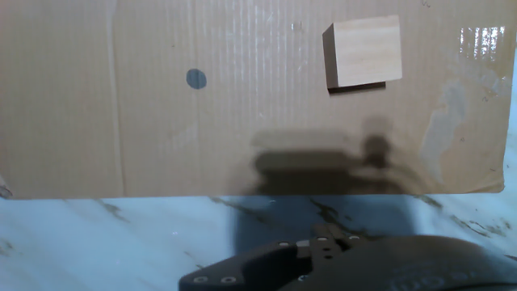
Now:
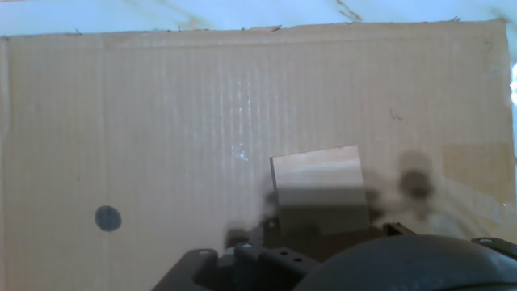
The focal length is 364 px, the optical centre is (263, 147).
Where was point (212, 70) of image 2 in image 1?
out of view
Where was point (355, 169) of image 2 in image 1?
[396, 35]
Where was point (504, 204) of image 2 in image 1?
[502, 77]
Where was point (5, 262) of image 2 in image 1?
[117, 110]
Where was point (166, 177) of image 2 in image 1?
[240, 48]
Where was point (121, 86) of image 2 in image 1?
out of view
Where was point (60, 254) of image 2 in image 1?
[160, 105]
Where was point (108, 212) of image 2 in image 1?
[196, 74]
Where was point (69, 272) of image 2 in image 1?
[166, 119]
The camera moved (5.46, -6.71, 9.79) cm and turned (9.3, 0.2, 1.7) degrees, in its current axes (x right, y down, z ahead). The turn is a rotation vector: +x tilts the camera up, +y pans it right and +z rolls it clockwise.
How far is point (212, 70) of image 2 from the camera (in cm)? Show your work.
Match in image 1: out of view, so can't triangulate
Depth by eye ≈ 31.5 cm
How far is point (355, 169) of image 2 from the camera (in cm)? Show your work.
Match in image 1: (396, 35)
Lens distortion: small
Without the rotation = (396, 35) rotated by (-9.3, -0.2, -1.7) degrees = (387, 94)
Shift in y = 94 - 169 = -75 px
Pixels from centre = 94 - 147 = -53 px
Depth = (focal length * move down - pixels from centre * move ahead) / shift = (364 * (-6.71) - (-53) * 9.79) / (-75) = (-2442.44 - (-518.87)) / (-75) = -1923.57 / (-75) = 25.6 cm
